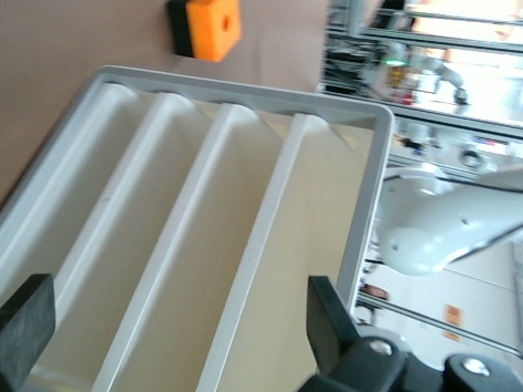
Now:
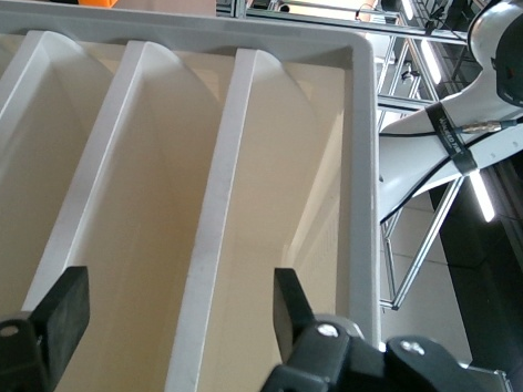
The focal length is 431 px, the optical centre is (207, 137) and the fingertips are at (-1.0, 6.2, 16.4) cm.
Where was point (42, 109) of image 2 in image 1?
[165, 144]
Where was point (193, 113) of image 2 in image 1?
[268, 150]
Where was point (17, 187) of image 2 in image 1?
[147, 194]
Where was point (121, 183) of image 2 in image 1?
[211, 198]
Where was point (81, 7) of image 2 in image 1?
[194, 78]
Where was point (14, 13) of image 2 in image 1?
[152, 81]
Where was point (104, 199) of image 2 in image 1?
[199, 209]
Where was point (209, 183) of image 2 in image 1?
[261, 207]
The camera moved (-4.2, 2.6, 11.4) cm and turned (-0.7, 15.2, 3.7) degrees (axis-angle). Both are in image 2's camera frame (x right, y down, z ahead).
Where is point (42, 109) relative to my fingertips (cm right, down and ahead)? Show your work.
In image 1: (165, 144)
Lens distortion: small
With the camera's turn undone = (165, 144) rotated by (0.7, -15.2, -3.7) degrees = (44, 146)
Disparity in y = 146 - 109 = 37 px
Pixels from centre = 146 - 137 = 9 px
Depth = (focal length · move down - pixels from centre · move ahead) / disparity = (431 · 2.6 - 9 · 11.4) / 37 = (1120.6 - 102.6) / 37 = 1018 / 37 = 27.5 cm
Right of the camera = (x - centre x) · depth / focal length = (42 - 207) · 27.5 / 431 = -10.5 cm
Down from the camera = (y - centre y) · depth / focal length = (109 - 137) · 27.5 / 431 = -1.8 cm
From the fingertips = (right, down, depth) - fingertips = (-10.5, -1.8, 27.5) - (-1.0, 6.2, 16.4) = (-9.5, -8.0, 11.1) cm
Between the fingers? no
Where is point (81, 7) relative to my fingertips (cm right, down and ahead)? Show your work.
In image 1: (194, 78)
Lens distortion: small
With the camera's turn undone = (194, 78) rotated by (0.7, -15.2, -3.7) degrees = (72, 75)
Disparity in y = 75 - 7 = 68 px
Pixels from centre = 75 - 137 = -62 px
Depth = (focal length · move down - pixels from centre · move ahead) / disparity = (431 · 2.6 - (-62) · 11.4) / 68 = (1120.6 - (-706.8)) / 68 = 1827.4 / 68 = 26.9 cm
Right of the camera = (x - centre x) · depth / focal length = (81 - 207) · 26.9 / 431 = -7.9 cm
Down from the camera = (y - centre y) · depth / focal length = (7 - 137) · 26.9 / 431 = -8.1 cm
From the fingertips = (right, down, depth) - fingertips = (-7.9, -8.1, 26.9) - (-1.0, 6.2, 16.4) = (-6.9, -14.3, 10.5) cm
Between the fingers? no
